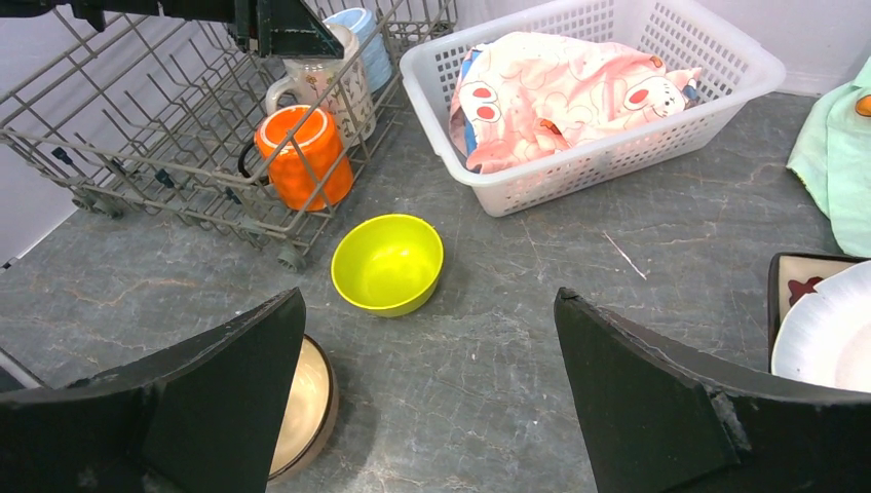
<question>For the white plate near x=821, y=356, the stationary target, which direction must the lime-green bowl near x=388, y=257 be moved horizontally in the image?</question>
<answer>right</answer>
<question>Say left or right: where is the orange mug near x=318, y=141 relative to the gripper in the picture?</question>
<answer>left</answer>
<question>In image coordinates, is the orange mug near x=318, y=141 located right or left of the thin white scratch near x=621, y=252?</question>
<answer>left</answer>
